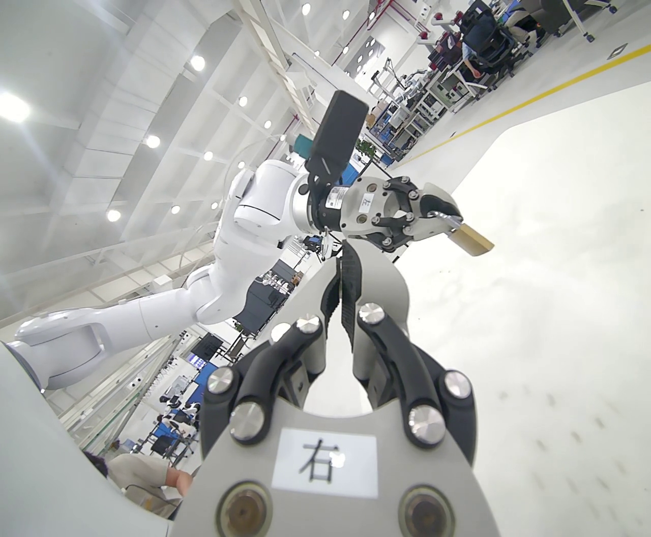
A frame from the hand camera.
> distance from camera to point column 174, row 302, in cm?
44.3
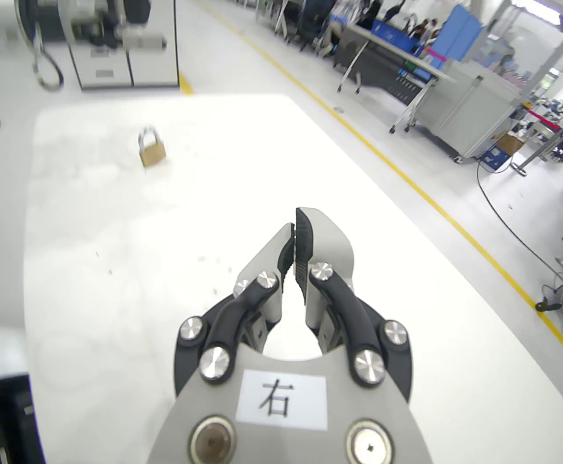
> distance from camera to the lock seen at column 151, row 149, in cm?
35.7
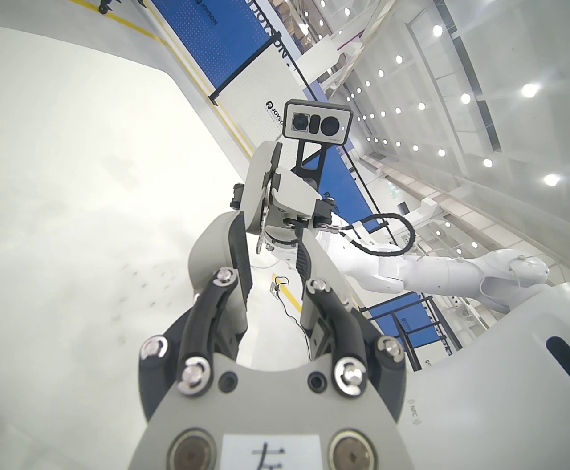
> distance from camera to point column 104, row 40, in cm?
142.5
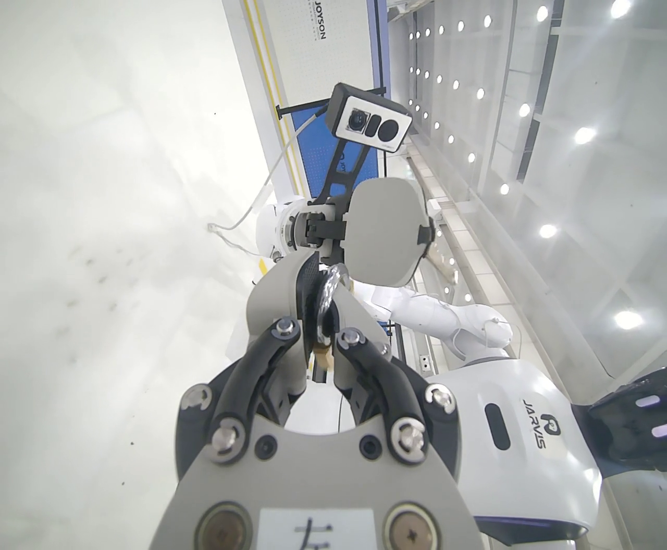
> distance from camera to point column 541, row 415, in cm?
37.4
